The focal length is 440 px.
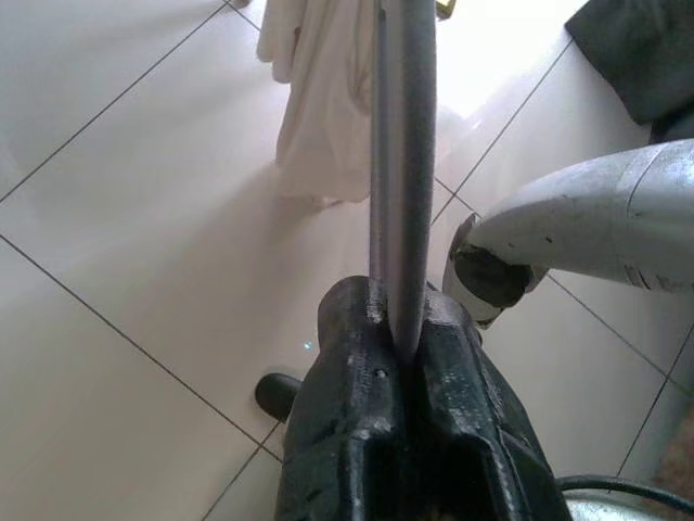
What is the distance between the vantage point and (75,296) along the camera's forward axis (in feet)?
2.267

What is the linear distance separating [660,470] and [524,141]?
745 millimetres

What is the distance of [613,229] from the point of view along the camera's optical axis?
30.1 centimetres

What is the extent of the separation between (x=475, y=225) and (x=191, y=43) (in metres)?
0.665

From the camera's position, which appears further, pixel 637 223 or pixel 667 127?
pixel 667 127

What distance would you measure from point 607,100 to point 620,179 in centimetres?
88.2

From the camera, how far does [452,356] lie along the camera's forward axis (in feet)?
0.216

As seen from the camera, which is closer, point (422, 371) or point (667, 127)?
point (422, 371)

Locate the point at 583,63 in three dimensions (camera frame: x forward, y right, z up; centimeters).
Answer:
(101.1, 53.9, 46.2)

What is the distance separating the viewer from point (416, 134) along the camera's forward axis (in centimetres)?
6.0

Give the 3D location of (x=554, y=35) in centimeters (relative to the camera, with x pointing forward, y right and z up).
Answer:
(100.2, 46.6, 52.3)

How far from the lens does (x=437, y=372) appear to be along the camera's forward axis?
64 millimetres

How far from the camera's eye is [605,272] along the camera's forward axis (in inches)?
13.10

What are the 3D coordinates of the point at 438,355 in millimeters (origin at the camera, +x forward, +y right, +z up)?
(66, 13, -14)

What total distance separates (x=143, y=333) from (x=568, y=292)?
2.675 ft

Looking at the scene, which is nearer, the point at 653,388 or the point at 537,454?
the point at 537,454

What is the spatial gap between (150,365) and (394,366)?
2.368ft

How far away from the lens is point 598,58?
3.331 ft

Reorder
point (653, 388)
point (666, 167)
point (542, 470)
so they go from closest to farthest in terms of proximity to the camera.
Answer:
1. point (542, 470)
2. point (666, 167)
3. point (653, 388)

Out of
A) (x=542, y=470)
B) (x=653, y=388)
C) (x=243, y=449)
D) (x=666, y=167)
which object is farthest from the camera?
(x=653, y=388)

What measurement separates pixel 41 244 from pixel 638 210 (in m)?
0.800

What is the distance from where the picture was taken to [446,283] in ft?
1.796

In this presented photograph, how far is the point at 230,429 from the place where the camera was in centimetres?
71.3
